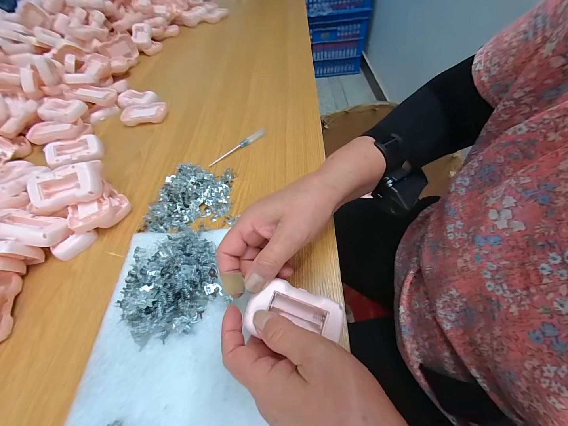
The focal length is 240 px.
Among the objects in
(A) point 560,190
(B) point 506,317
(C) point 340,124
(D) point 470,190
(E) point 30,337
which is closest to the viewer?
(A) point 560,190

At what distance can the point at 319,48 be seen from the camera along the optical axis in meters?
1.779

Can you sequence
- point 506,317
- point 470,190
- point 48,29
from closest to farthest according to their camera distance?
point 506,317 < point 470,190 < point 48,29

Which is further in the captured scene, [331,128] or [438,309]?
[331,128]

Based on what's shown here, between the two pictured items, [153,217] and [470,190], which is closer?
[470,190]

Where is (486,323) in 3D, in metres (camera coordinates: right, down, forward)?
(0.184, 0.101, 0.221)

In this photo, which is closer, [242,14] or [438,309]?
[438,309]

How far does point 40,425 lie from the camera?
22.8 centimetres

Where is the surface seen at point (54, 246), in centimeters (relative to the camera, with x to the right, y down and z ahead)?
(-30.6, 4.5, 32.4)

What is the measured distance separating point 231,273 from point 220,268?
0.011 meters

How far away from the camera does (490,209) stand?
0.213 m

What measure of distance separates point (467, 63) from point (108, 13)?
3.134 ft

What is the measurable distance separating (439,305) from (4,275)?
527mm

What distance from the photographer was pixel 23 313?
0.292 metres

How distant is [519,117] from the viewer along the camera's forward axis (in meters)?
0.219

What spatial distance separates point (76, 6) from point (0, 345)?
838 mm

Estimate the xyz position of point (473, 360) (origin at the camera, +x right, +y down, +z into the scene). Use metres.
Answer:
(0.187, 0.146, 0.239)

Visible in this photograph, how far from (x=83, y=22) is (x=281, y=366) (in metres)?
0.981

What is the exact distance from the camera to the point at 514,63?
0.214 meters

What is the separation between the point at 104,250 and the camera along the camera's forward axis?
335mm

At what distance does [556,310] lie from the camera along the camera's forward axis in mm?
169

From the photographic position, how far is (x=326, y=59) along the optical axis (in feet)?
6.115

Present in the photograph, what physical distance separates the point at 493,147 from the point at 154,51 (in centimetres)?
88.1
